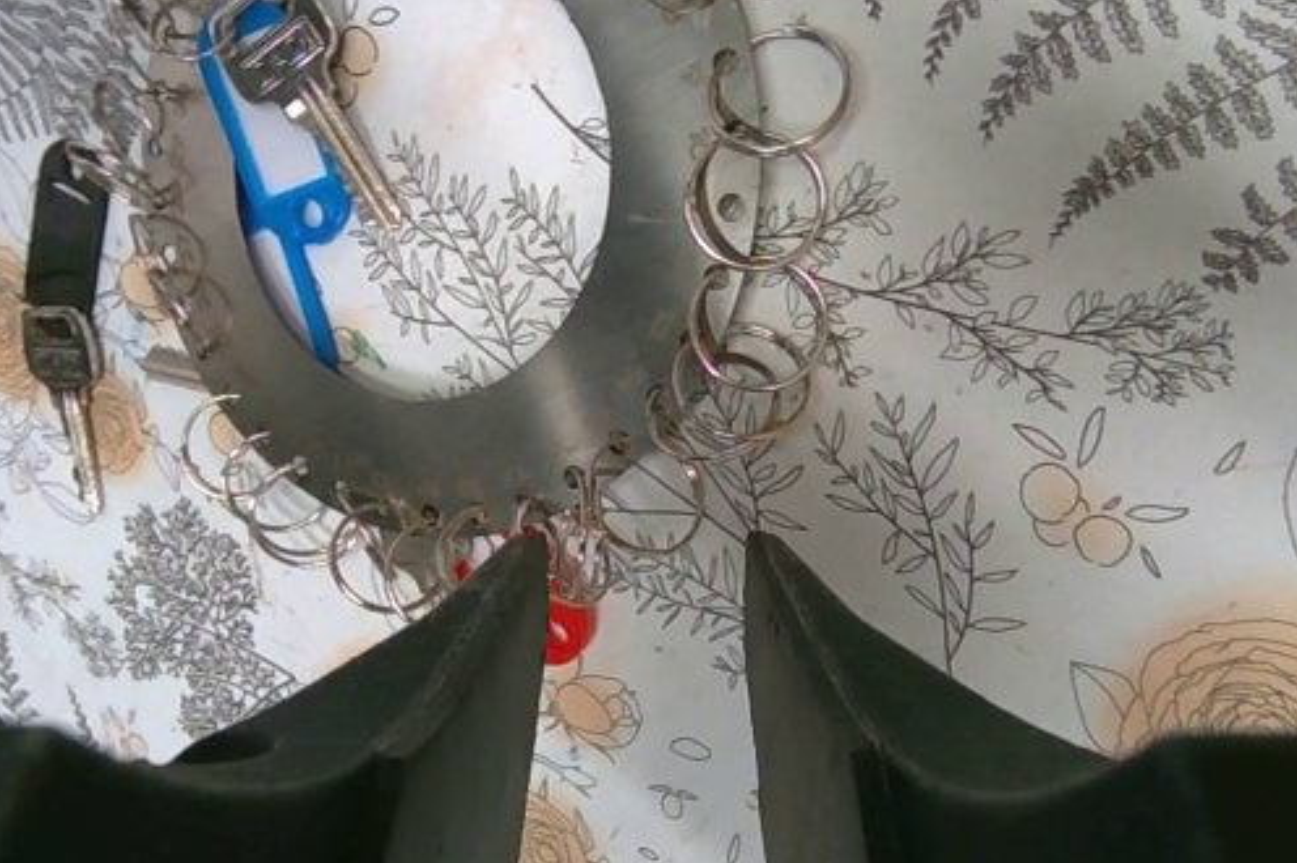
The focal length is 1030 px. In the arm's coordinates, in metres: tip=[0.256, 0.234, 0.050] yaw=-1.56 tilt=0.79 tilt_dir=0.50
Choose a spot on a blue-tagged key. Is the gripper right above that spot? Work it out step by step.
Blue-tagged key: at (294, 197)
Spot straight below the gripper: (737, 495)
Gap right in the image ≈ -0.096 m
Gap up in the image ≈ 0.054 m
Image right, in the arm's axes = (cos(yaw), sin(yaw)) = (cos(-1.56), sin(-1.56)) = (0.011, -1.000)
Image up, in the arm's axes = (-sin(yaw), cos(yaw)) = (1.000, 0.011)
Move = gap right · image right + gap up · image up = -0.096 · (0.011, -1.000) + 0.054 · (1.000, 0.011) = (0.053, 0.097) m
Target = tip + move = (0.256, 0.234) + (0.053, 0.097) = (0.309, 0.331) m
Length of the move = √(0.053² + 0.097²) = 0.111 m
Lined up (within 0.02 m)? 0.111 ≥ 0.02, so no
